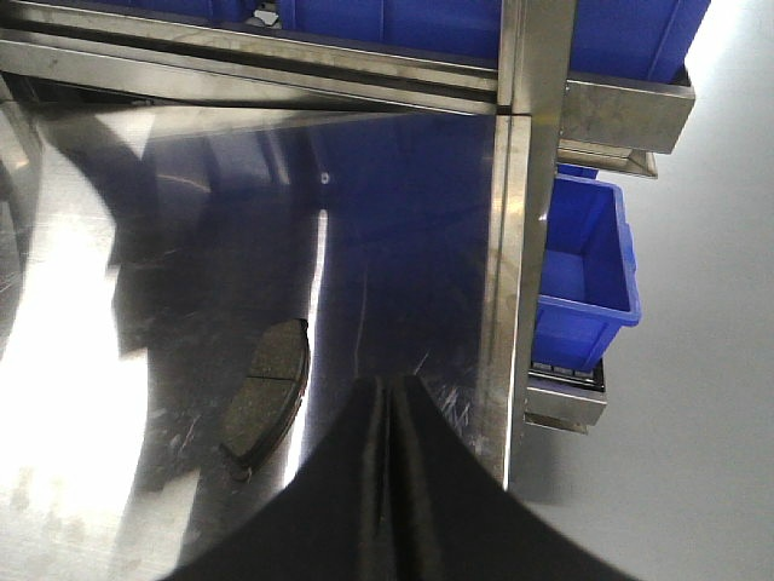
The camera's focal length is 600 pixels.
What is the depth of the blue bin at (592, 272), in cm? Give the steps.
Real span ≈ 36.8 cm
Edges: (582, 369), (603, 183)
Span in the image = √((603 − 582)² + (369 − 183)²) = 187 px
Distance = focal length × real span / span in the image = 600 × 36.8 / 187 = 118.1 cm
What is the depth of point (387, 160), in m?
0.561
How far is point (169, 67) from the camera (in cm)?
64.7
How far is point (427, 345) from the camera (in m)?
0.396
